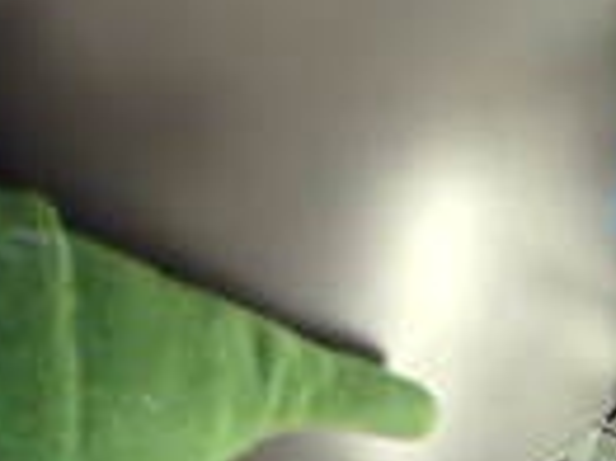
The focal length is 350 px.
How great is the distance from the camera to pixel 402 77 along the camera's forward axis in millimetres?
59

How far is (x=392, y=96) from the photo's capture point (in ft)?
0.196

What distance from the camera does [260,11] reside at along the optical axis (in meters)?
0.048

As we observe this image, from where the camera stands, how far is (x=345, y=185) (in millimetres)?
62

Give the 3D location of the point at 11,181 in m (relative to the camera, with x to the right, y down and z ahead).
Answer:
(-0.048, -0.004, 0.047)

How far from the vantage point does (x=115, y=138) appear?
50mm

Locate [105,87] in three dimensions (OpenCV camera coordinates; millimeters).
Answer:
(-31, -20, 46)

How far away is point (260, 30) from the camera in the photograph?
4.9 cm

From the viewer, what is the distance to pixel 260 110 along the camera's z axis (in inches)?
2.11

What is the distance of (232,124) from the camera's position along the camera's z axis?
0.053 meters

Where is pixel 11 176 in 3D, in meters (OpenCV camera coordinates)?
(-0.048, -0.005, 0.047)

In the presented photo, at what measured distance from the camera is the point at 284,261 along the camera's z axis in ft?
0.211

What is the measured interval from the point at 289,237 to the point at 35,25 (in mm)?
54

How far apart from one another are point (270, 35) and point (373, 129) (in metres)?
0.025

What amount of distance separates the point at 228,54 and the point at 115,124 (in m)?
0.021
